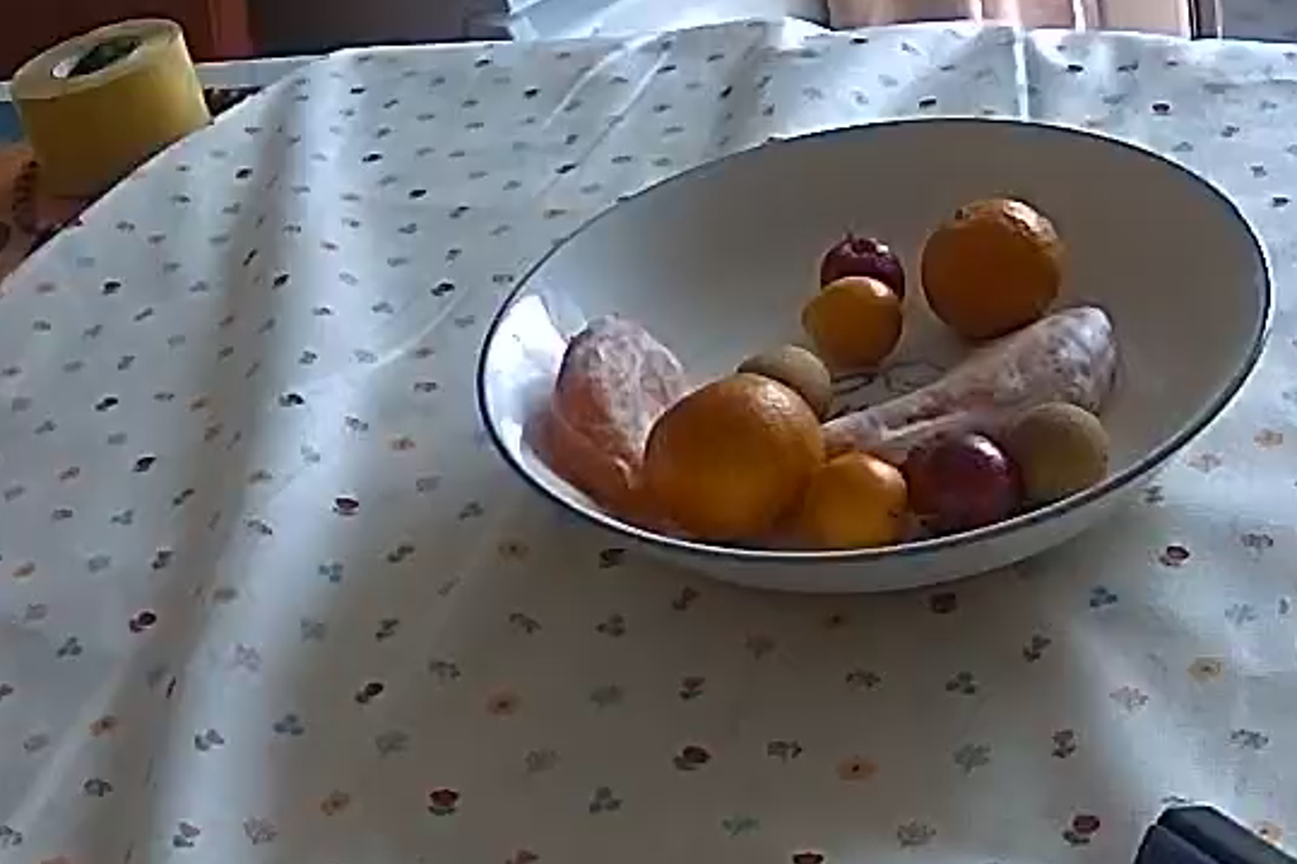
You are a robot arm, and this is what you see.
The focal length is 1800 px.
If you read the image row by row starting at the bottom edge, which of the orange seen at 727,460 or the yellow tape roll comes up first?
the orange
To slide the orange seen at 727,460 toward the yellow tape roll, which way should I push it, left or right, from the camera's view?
left
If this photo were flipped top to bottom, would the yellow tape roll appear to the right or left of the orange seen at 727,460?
left
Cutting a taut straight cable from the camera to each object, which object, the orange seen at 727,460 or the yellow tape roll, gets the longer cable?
the yellow tape roll
